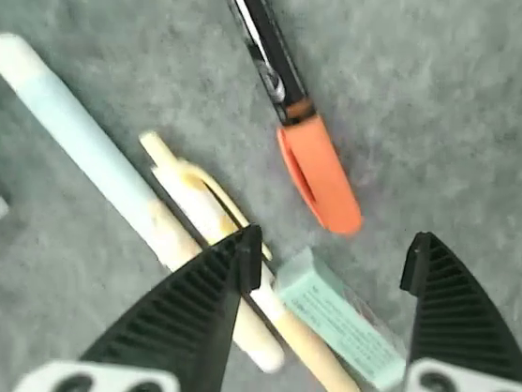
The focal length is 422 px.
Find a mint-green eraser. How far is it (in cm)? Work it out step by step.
Location: (337, 322)
Edge pixels: (324, 340), (362, 302)
Span in pixels = √((362 − 324)² + (340 − 302)²) = 54 px
Physical span ≈ 1.9 cm
Distance from the camera = focal length × physical span / span in pixels = 422 × 1.9 / 54 = 14.8 cm
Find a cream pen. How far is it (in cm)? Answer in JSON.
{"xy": [206, 218], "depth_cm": 13.2}
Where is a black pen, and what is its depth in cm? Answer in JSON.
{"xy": [281, 97], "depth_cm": 12.1}
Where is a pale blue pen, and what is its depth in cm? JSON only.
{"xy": [90, 147], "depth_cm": 12.4}
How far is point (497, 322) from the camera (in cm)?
8.9
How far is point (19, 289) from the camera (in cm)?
15.2
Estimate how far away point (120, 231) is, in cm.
14.5
